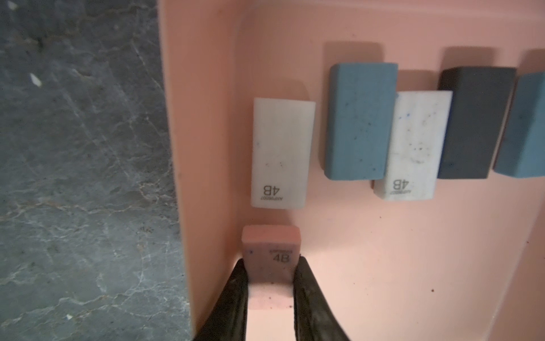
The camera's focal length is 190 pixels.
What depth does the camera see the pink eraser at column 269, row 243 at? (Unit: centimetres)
7.8
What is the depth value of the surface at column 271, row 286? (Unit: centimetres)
8.5
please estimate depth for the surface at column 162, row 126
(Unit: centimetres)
8.3
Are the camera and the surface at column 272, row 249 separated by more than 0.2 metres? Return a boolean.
false
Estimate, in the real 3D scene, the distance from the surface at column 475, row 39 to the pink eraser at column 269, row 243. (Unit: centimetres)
11.5
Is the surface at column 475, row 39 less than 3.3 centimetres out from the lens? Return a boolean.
false
